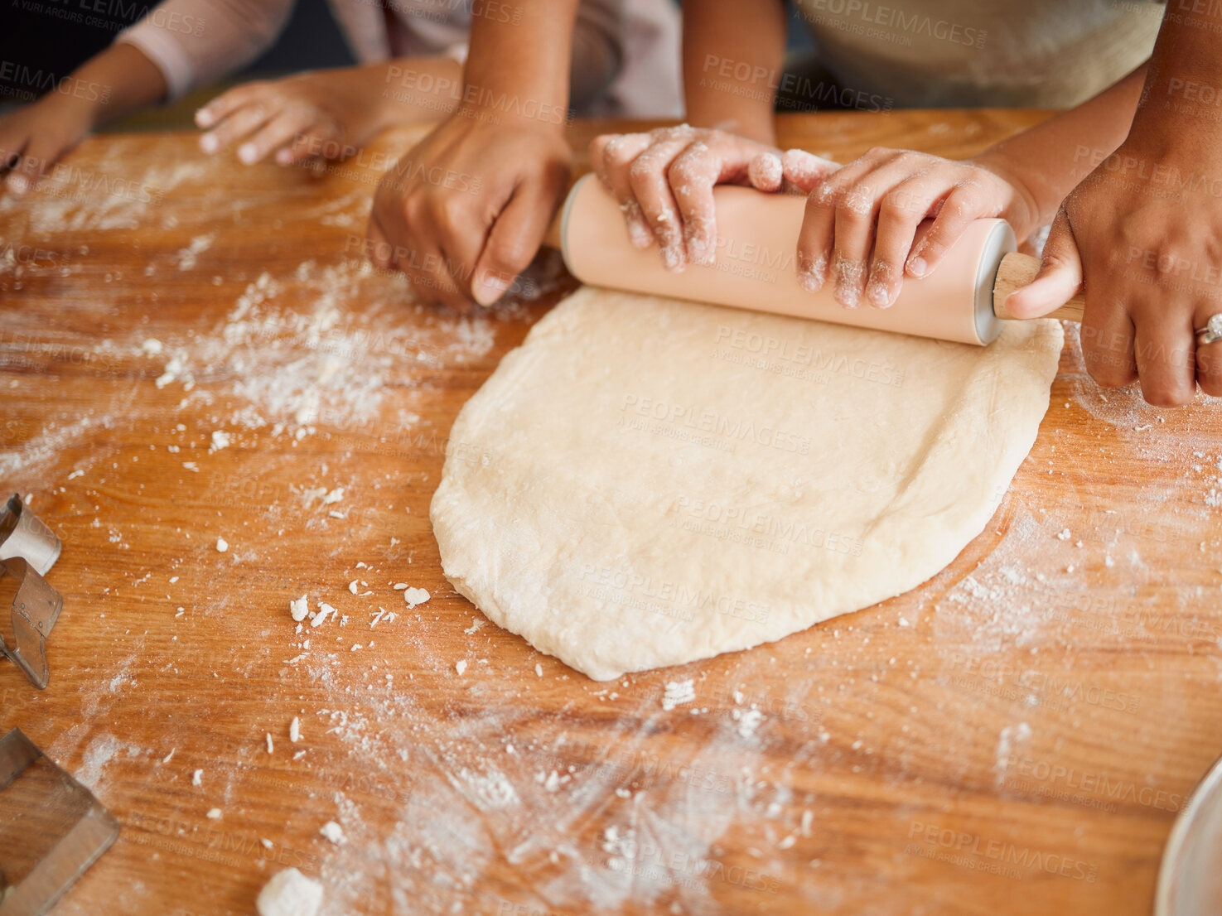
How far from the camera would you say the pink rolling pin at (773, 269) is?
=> 500 mm
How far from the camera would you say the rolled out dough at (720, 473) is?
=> 466 mm
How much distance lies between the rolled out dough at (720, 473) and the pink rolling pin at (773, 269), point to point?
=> 108 mm
